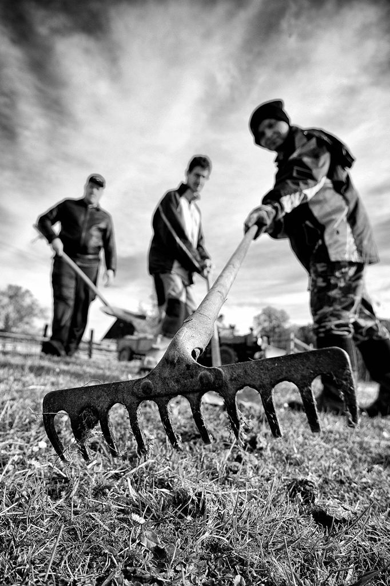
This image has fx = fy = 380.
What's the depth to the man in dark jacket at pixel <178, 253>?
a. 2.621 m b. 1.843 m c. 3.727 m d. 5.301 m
a.
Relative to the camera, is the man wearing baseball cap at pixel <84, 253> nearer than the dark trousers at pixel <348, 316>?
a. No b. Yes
a.
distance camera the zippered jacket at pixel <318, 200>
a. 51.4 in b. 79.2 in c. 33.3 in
b.
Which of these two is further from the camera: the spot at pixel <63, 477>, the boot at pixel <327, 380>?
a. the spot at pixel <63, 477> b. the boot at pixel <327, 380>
b.
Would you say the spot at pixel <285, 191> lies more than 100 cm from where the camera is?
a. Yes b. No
a.
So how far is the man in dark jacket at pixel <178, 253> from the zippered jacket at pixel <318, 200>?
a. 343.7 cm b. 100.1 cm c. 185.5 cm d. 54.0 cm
b.
